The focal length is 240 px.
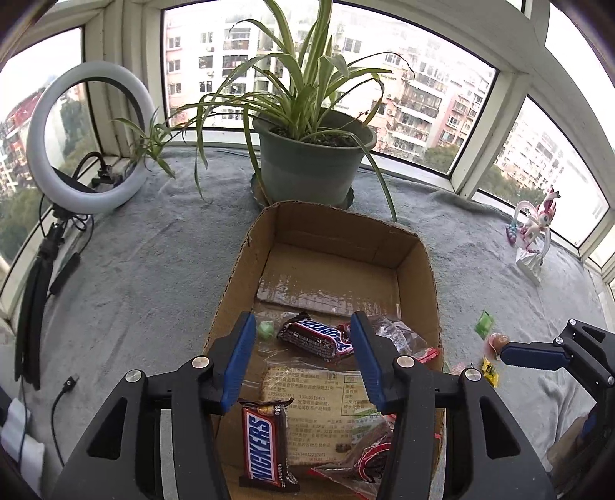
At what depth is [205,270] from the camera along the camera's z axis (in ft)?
0.801

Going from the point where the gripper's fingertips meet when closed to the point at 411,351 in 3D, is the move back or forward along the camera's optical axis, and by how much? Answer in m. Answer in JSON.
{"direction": "forward", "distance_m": 0.028}

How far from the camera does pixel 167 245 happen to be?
0.254 metres

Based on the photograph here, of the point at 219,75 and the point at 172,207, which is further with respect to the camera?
the point at 219,75

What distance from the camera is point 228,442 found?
0.139m

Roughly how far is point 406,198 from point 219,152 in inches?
13.97

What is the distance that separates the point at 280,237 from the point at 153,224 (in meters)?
0.178

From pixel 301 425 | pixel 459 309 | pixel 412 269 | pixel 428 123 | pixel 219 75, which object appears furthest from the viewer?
pixel 428 123

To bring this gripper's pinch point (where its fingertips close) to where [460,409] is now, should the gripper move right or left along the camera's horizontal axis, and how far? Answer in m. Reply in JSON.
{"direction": "right", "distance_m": 0.052}

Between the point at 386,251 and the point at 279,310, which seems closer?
the point at 279,310

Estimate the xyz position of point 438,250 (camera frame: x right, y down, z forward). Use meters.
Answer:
(0.206, -0.008, 0.319)

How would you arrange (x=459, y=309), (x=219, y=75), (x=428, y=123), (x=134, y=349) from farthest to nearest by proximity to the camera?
1. (x=428, y=123)
2. (x=219, y=75)
3. (x=459, y=309)
4. (x=134, y=349)

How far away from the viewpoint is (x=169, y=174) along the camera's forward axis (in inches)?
13.27

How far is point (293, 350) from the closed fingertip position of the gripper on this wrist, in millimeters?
61

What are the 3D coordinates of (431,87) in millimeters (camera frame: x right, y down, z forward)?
(232, -303, 298)

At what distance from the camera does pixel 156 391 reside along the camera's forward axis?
60mm

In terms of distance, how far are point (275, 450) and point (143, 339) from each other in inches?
6.48

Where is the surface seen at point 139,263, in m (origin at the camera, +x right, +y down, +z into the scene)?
(-0.195, 0.010, 0.233)

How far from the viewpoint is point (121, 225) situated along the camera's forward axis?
0.261 metres

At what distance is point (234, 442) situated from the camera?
141mm

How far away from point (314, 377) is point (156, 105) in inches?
20.59

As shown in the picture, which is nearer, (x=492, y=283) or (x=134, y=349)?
(x=134, y=349)

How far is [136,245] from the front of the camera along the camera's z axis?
0.247 meters

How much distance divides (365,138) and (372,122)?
0.499ft

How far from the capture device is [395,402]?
6.1 cm

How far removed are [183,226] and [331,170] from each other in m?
0.196

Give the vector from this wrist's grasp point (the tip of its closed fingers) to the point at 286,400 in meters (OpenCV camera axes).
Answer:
(-0.011, 0.064, 0.008)
